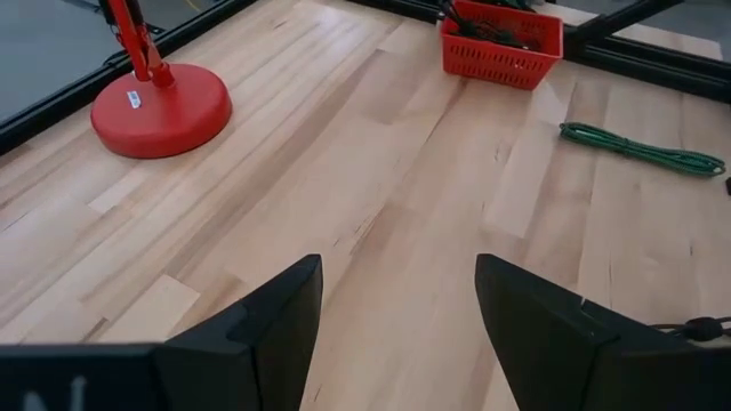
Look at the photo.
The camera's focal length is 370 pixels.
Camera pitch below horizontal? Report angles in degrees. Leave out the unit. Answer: 52
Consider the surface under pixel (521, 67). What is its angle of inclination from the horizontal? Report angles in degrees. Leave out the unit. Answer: 82
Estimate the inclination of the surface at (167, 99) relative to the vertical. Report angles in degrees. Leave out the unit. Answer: 88
